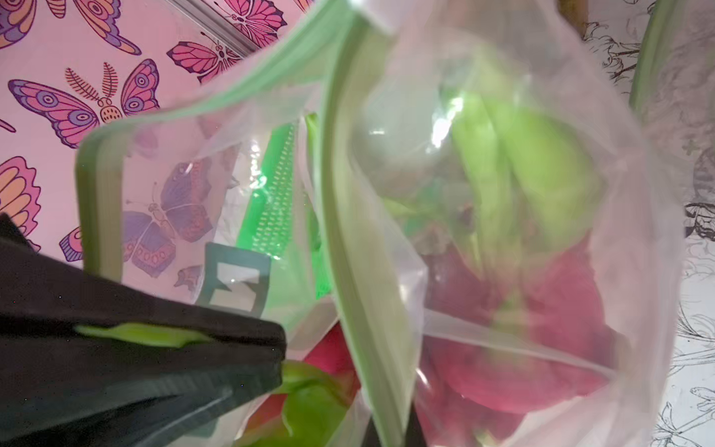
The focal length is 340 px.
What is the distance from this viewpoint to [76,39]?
0.633 meters

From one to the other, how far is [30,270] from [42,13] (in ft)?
2.439

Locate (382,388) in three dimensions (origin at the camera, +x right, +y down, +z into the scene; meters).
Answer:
(0.007, 0.038, 0.084)

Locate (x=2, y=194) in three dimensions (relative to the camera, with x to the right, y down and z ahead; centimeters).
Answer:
(-54.2, -4.1, 58.1)

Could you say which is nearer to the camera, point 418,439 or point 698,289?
point 418,439

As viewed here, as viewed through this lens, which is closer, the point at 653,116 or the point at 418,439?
the point at 418,439

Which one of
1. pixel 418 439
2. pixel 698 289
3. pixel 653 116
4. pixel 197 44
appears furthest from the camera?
pixel 197 44

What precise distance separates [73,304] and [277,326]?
0.047m

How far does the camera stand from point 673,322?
0.842 ft

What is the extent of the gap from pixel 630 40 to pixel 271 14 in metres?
0.644

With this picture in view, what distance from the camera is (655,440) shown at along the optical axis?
0.812 feet

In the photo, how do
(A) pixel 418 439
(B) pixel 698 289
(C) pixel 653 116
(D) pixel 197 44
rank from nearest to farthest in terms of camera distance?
(A) pixel 418 439, (B) pixel 698 289, (C) pixel 653 116, (D) pixel 197 44

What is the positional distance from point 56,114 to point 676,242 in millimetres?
873

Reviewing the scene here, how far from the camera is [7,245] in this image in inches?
3.42

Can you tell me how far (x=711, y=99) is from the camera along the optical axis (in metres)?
0.273

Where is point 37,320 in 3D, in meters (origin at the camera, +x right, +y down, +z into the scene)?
(-0.068, 0.020, 0.080)

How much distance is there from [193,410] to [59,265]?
45mm

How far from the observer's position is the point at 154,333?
8.6cm

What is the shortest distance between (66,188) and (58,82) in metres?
0.164

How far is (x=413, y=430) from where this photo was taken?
0.257ft

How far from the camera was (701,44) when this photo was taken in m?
0.287

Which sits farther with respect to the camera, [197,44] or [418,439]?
[197,44]

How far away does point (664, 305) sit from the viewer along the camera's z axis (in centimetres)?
26.0
